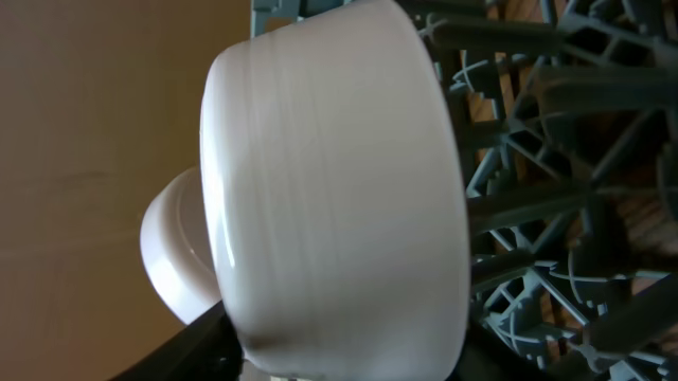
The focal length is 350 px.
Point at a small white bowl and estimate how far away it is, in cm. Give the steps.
Location: (333, 185)
Edges: (205, 210), (462, 183)
Size in pixels = √((462 − 205)² + (210 − 183)²) = 258 px
Actual size ≈ 5.4 cm
Depth = focal length × actual size ÷ size in pixels = 350 × 5.4 ÷ 258 = 7.3 cm
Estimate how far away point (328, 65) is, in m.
0.08
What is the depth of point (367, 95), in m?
0.07
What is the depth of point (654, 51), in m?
0.13
